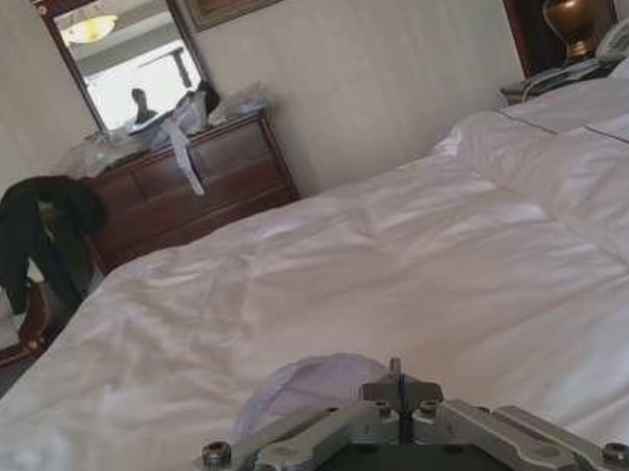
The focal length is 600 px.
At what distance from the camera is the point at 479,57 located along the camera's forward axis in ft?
12.096

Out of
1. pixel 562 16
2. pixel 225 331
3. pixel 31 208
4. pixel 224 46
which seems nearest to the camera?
pixel 225 331

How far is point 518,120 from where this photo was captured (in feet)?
4.754

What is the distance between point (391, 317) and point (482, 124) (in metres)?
0.876

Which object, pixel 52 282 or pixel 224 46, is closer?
pixel 52 282

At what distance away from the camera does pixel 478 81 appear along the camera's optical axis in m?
3.723

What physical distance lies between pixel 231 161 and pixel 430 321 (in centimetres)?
265.1

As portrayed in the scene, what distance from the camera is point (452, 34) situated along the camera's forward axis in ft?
11.972

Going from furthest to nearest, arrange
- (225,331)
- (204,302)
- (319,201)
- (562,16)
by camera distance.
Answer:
(562,16)
(319,201)
(204,302)
(225,331)

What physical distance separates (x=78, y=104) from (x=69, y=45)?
335 mm

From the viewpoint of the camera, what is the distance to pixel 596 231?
0.754 m

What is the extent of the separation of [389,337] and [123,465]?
1.175ft

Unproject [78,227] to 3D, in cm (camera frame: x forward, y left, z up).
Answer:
(324.2, 122.4, 4.1)

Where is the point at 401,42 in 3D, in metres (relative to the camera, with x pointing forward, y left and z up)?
(3.651, -0.536, 1.180)

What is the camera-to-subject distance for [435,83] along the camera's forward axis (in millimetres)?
3716

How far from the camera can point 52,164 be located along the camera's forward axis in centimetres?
373.9

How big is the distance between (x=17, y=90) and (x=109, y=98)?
527mm

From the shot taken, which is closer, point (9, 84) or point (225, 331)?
point (225, 331)

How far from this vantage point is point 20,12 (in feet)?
11.595

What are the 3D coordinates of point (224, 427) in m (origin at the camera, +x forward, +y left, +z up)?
(0.731, 0.109, -0.234)

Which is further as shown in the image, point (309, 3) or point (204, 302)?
point (309, 3)

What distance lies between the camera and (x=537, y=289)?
70.3cm

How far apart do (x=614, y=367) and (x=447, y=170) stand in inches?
42.90
